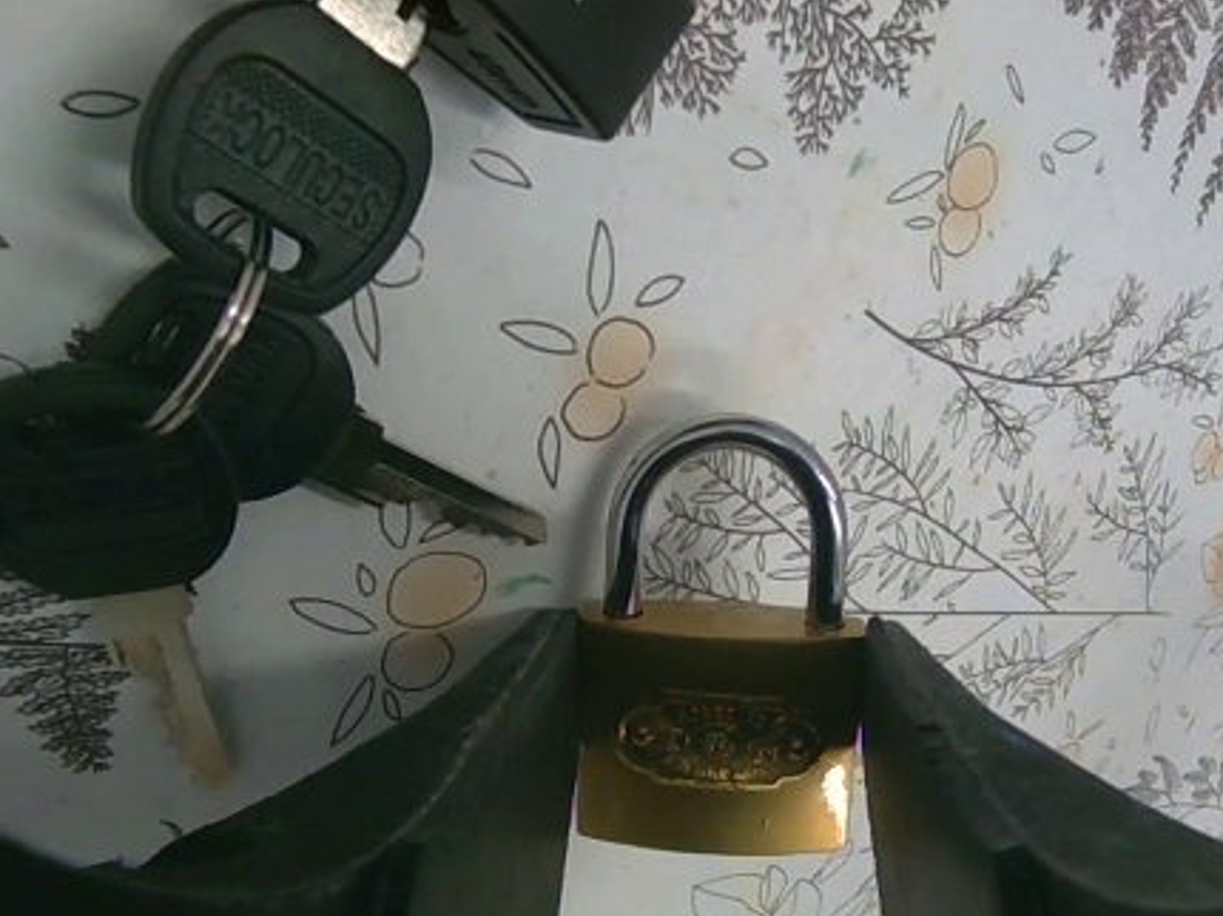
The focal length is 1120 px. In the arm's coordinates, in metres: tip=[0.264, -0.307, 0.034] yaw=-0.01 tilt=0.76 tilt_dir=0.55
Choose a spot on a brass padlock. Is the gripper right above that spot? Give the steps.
Brass padlock: pixel (715, 706)
Where the gripper would land: (718, 645)
Gap right in the image ≈ -0.006 m
Gap up in the image ≈ -0.003 m
Image right, in the arm's axes = (cos(yaw), sin(yaw)) = (cos(-0.01), sin(-0.01)) = (1.000, -0.010)
Image up, in the arm's axes = (-sin(yaw), cos(yaw)) = (0.010, 1.000)
Move = gap right · image right + gap up · image up = -0.006 · (1.000, -0.010) + (-0.003) · (0.010, 1.000) = (-0.006, -0.003) m
Goal = tip + move = (0.264, -0.307) + (-0.006, -0.003) = (0.258, -0.310) m
Length of the move = √((-0.006)² + (-0.003)²) = 0.007 m
Lined up (within 0.02 m)? 0.007 < 0.02, so yes
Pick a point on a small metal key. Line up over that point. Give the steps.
Small metal key: pixel (109, 513)
Where the gripper would land: (718, 645)
Gap right in the image ≈ -0.063 m
Gap up in the image ≈ 0.038 m
Image right, in the arm's axes = (cos(yaw), sin(yaw)) = (cos(-0.01), sin(-0.01)) = (1.000, -0.010)
Image up, in the arm's axes = (-sin(yaw), cos(yaw)) = (0.010, 1.000)
Move = gap right · image right + gap up · image up = -0.063 · (1.000, -0.010) + 0.038 · (0.010, 1.000) = (-0.063, 0.039) m
Goal = tip + move = (0.264, -0.307) + (-0.063, 0.039) = (0.201, -0.268) m
Length of the move = √((-0.063)² + 0.039²) = 0.074 m
Lined up already (within 0.02 m)? 0.074 ≥ 0.02, so no
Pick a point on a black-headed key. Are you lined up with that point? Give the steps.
Black-headed key: pixel (285, 115)
Where the gripper would land: (718, 645)
Gap right in the image ≈ -0.045 m
Gap up in the image ≈ 0.073 m
Image right, in the arm's axes = (cos(yaw), sin(yaw)) = (cos(-0.01), sin(-0.01)) = (1.000, -0.010)
Image up, in the arm's axes = (-sin(yaw), cos(yaw)) = (0.010, 1.000)
Move = gap right · image right + gap up · image up = -0.045 · (1.000, -0.010) + 0.073 · (0.010, 1.000) = (-0.044, 0.073) m
Goal = tip + move = (0.264, -0.307) + (-0.044, 0.073) = (0.220, -0.234) m
Length of the move = √((-0.044)² + 0.073²) = 0.085 m
Lined up (within 0.02 m)? 0.085 ≥ 0.02, so no
